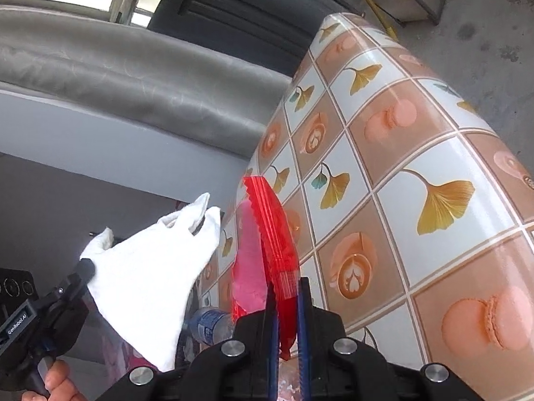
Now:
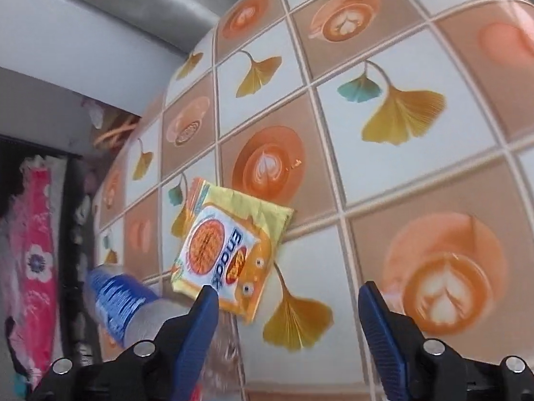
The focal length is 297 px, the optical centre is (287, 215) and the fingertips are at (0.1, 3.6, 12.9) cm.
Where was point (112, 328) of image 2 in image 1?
[204, 336]
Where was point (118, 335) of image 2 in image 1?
[207, 337]
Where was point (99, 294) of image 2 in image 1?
[198, 322]
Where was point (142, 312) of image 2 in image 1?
[221, 322]
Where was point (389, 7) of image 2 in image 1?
[330, 123]
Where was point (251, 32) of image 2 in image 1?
[274, 151]
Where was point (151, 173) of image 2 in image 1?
[232, 251]
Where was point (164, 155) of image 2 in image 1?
[239, 238]
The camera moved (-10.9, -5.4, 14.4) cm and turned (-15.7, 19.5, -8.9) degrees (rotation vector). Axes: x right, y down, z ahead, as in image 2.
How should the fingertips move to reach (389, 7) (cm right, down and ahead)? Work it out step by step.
Same point in image 1: (330, 123)
Lens distortion: too large to triangulate
Estimated depth ≈ 16.6 cm
Right of the camera ≈ 7.3 cm
Down from the camera ≈ -14.9 cm
Offset = (right, down, depth) - fingertips = (7.3, -14.9, 16.6) - (0.1, 3.6, 12.9) = (7.2, -18.5, 3.7) cm
Would the fingertips close on that exact spot? no
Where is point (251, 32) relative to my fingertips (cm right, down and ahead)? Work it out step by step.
Same point in image 1: (274, 151)
Lens distortion: too large to triangulate
Estimated depth ≈ 25.7 cm
Right of the camera ≈ -3.6 cm
Down from the camera ≈ -18.5 cm
Offset = (right, down, depth) - fingertips = (-3.6, -18.5, 25.7) - (0.1, 3.6, 12.9) = (-3.7, -22.1, 12.8) cm
Would the fingertips close on that exact spot? no
